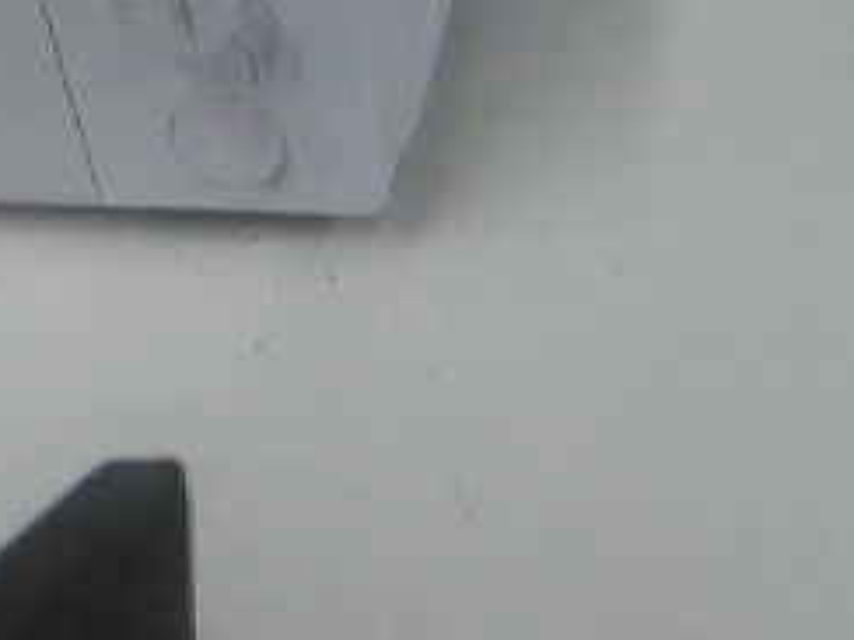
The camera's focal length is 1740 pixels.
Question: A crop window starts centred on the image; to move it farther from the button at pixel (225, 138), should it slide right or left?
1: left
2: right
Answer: 2

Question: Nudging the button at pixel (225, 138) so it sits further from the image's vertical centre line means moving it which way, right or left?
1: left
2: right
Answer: 1

